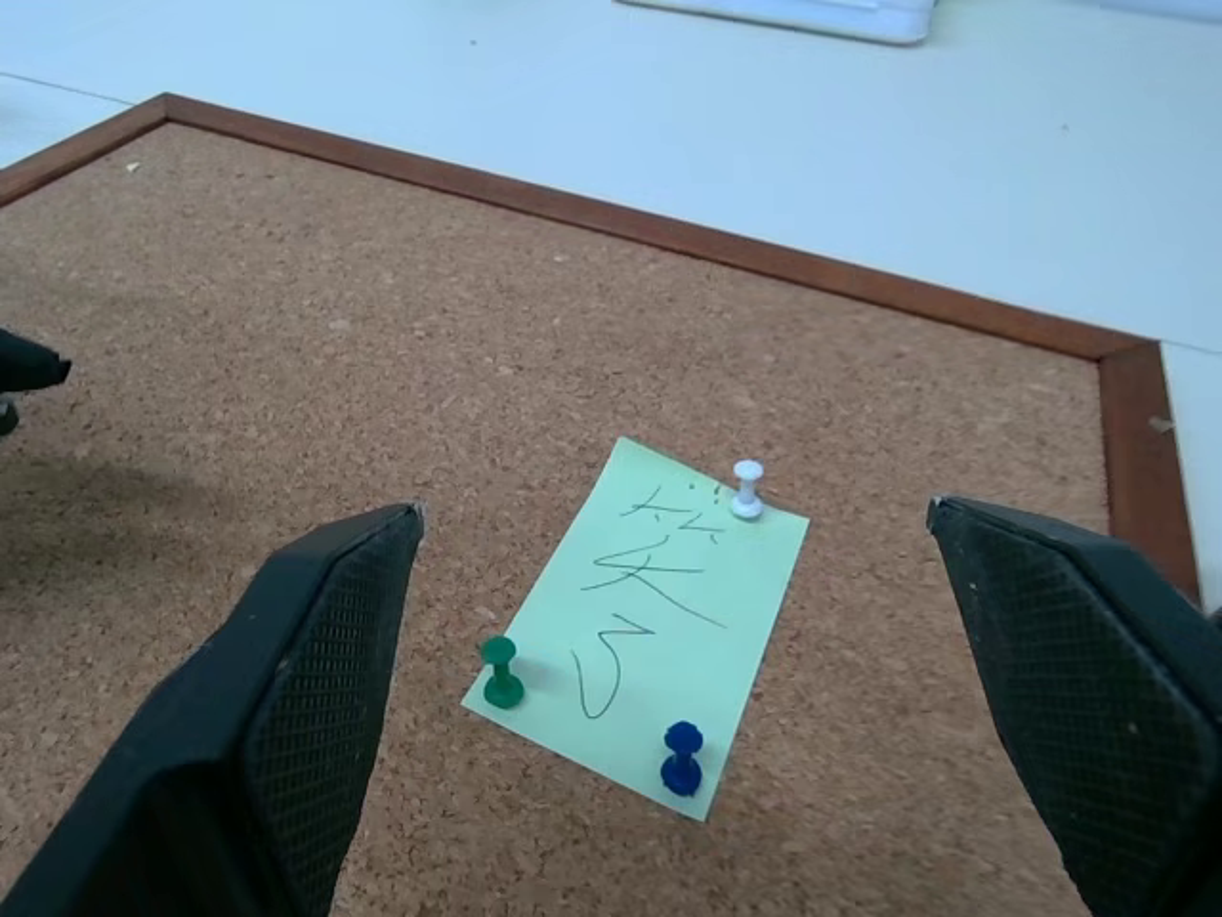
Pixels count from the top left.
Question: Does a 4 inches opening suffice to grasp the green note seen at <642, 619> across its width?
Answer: Yes.

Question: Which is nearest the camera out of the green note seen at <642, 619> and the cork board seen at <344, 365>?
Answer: green note

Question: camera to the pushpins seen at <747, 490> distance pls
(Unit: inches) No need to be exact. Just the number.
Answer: 7

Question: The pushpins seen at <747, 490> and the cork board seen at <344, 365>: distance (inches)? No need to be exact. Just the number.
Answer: 5

